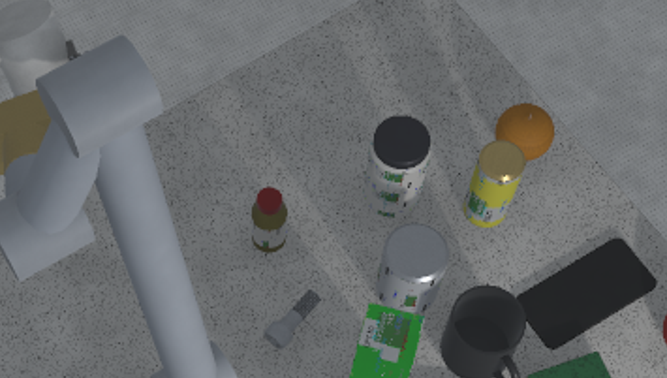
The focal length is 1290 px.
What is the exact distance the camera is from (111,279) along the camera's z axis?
61.51 inches

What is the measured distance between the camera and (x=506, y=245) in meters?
1.610

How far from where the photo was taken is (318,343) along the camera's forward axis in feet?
5.052

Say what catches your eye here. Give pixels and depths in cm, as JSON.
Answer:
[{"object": "phone", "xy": [585, 292], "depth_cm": 157.8}]

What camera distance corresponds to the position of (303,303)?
1.535 metres

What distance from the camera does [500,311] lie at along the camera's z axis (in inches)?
59.94

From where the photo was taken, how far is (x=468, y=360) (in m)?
1.474

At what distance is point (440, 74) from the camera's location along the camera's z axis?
1.715m

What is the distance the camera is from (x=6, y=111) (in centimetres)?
119.0
